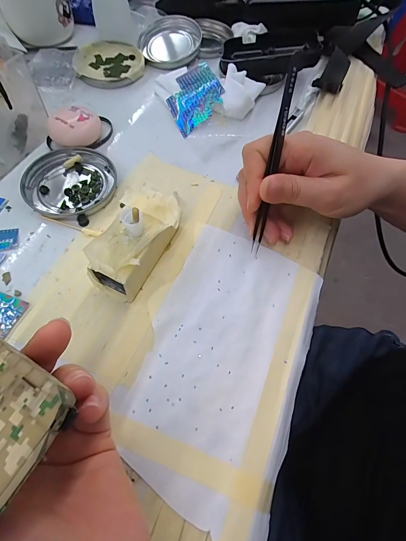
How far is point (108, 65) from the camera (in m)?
0.340
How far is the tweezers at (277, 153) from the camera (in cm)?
20.9
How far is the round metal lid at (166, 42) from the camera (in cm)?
35.5
